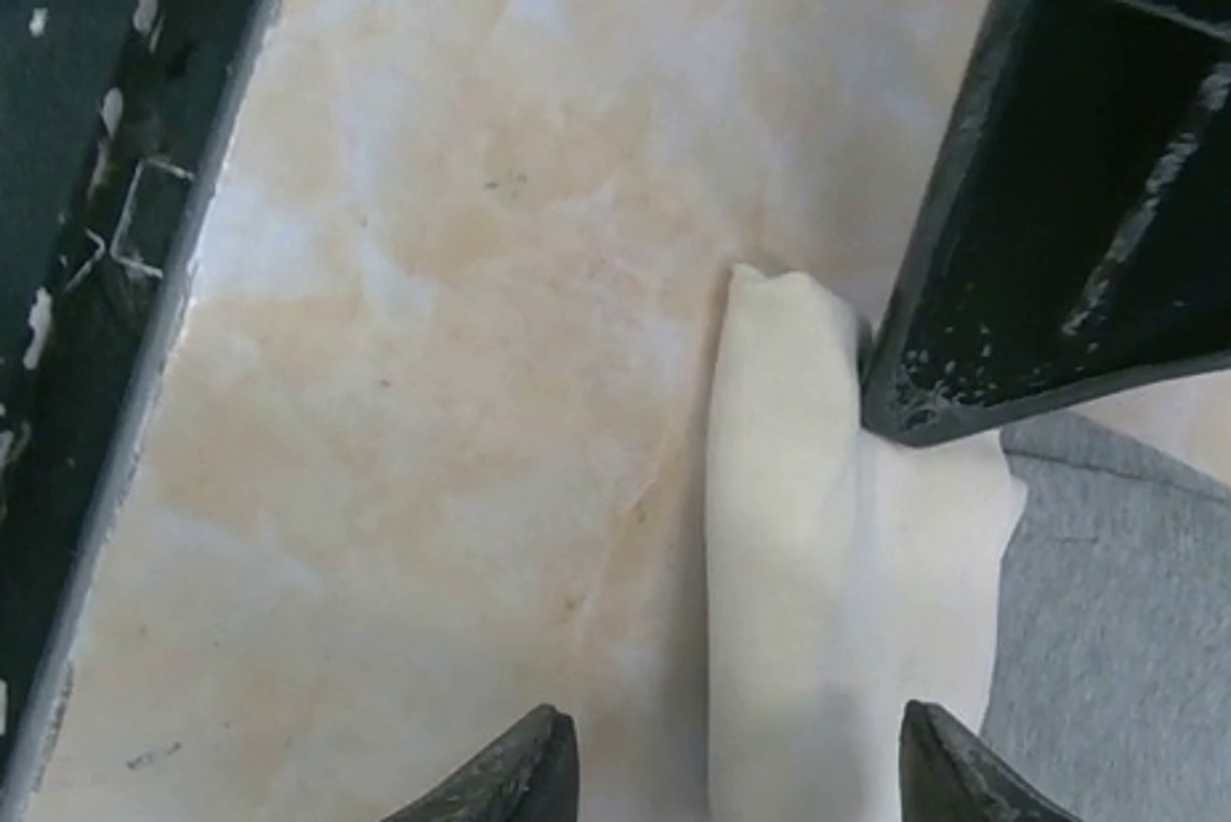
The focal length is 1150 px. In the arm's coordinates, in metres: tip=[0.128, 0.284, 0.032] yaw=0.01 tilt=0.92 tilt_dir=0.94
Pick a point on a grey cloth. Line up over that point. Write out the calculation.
Grey cloth: at (1203, 618)
Going straight down, the gripper lands at: (634, 689)
Offset right in the picture ≈ 0.124 m
Offset up in the picture ≈ -0.002 m
Picture right, in the arm's axes = (cos(yaw), sin(yaw)) = (cos(0.01), sin(0.01)) = (1.000, 0.010)
Picture up, in the arm's axes = (-sin(yaw), cos(yaw)) = (-0.010, 1.000)
Move = offset right × picture right + offset up × picture up = 0.124 × (1.000, 0.010) + (-0.002) × (-0.010, 1.000) = (0.124, -0.001) m
New position = tip + move = (0.128, 0.284) + (0.124, -0.001) = (0.252, 0.283) m
Length of the move = √(0.124² + (-0.001)²) = 0.124 m
Lined up already (within 0.02 m)? 0.124 ≥ 0.02, so no
